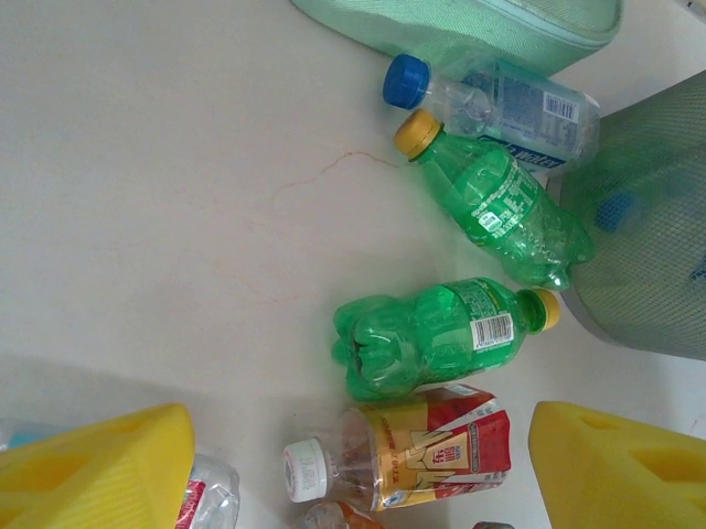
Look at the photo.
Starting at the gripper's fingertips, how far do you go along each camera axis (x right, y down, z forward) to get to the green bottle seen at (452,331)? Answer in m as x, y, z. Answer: (0.055, 0.004, 0.156)
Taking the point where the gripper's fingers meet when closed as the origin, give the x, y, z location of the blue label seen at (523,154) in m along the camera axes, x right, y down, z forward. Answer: (0.120, -0.113, 0.216)
